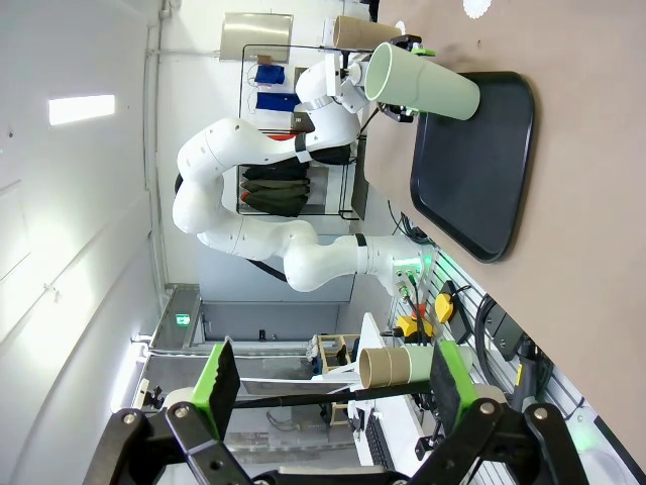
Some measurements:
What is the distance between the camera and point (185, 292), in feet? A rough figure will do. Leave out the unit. 17
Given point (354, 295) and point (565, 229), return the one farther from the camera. point (354, 295)
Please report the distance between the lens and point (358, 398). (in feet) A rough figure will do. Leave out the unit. 2
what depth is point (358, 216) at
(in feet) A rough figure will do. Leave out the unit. 15
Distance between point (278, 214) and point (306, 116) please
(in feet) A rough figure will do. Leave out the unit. 4
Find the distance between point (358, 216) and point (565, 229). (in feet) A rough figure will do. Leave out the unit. 14
